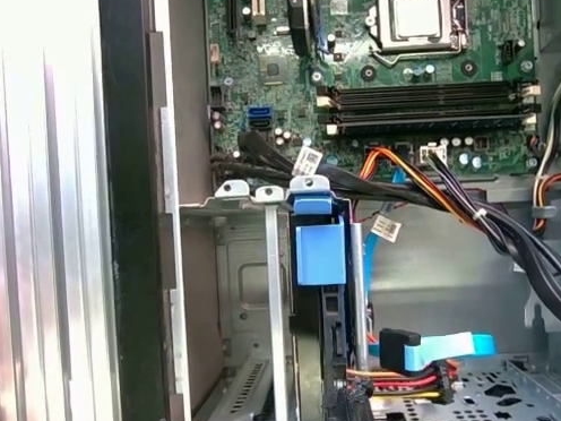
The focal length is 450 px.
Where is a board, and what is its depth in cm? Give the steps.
Position in the image: (257, 69)
Opposite edges: (210, 65), (534, 65)
Size in the image = 534 - 210 = 324 px
Physical size ~ 24.2 cm
Distance = focal length * physical size / size in the image = 450 * 24.2 / 324 = 33.6 cm
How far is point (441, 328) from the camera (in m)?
0.353
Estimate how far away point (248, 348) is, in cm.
35.1
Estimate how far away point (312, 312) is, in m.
0.201
